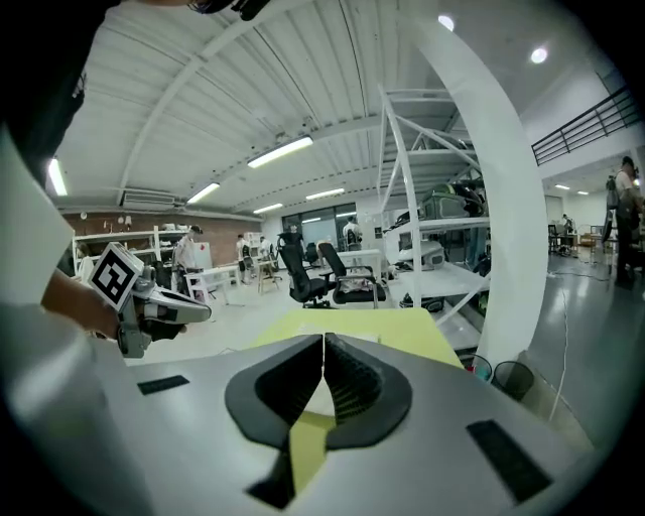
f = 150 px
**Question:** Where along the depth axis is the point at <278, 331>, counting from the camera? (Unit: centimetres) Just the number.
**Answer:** 53.1

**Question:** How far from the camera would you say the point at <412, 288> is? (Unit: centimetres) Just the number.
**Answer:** 92.8

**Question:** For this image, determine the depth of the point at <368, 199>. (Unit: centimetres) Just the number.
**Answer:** 465.7

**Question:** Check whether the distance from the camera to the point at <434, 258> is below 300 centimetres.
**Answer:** Yep

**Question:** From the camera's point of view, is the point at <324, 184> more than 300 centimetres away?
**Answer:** Yep

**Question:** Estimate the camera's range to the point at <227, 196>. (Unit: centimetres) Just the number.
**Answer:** 405.8

